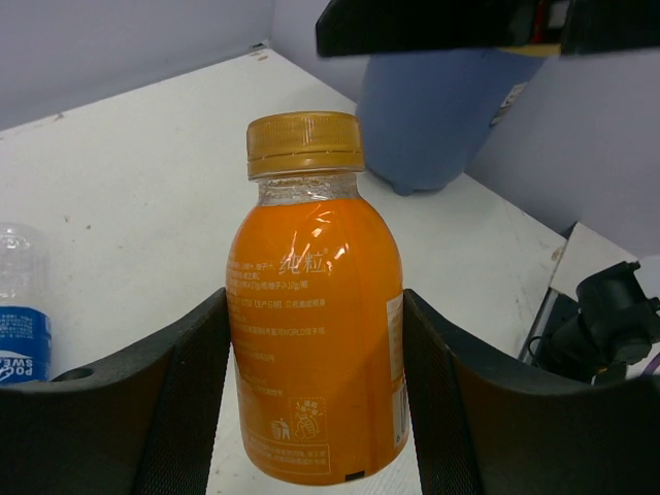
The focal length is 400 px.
What's the camera's distance to the blue-labelled bottle near (21,325), in centimetres? Format: JSON
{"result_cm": 33.0}

Would the spot at (105,348) be farther from the viewpoint than the blue bin near (433,124)? Format: JSON
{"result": false}

Checking: how far is the spot at (62,202) from my camera right now, in centimetres? Format: JSON
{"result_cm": 47.8}

Tell me how far into the scene the orange plastic bottle near (315,330) sits, measured from the camera. I need it in centimetres. Format: JSON
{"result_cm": 11.4}

Looking at this photo, what's the depth of the spot at (51,88), in centimetres? Format: JSON
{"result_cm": 57.4}

How far from the camera would you say the spot at (359,223) is, in centimetres? Format: JSON
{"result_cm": 12.4}

How far is the spot at (597,89) from me, looking through this camera, in centimetres? Format: JSON
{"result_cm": 59.0}

